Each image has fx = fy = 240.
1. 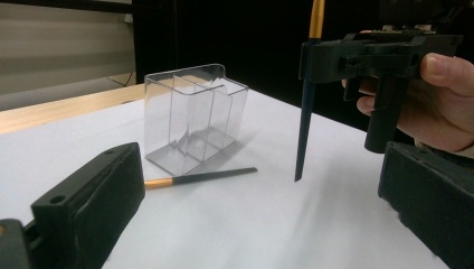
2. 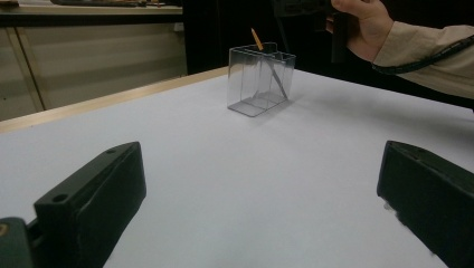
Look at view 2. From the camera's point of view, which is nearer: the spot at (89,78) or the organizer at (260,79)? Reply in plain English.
Should be the organizer at (260,79).
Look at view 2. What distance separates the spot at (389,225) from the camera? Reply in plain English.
I'd estimate 21.7 cm.
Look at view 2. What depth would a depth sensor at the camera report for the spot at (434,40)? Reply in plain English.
Looks like 34.4 cm.
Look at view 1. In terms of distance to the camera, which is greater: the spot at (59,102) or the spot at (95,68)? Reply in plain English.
The spot at (95,68), by depth.
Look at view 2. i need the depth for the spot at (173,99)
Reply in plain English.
The depth is 43.5 cm.
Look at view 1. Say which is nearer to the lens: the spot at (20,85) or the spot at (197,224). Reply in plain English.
The spot at (197,224) is nearer the lens.
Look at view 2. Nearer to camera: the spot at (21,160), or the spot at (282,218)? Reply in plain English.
The nearer one is the spot at (282,218).
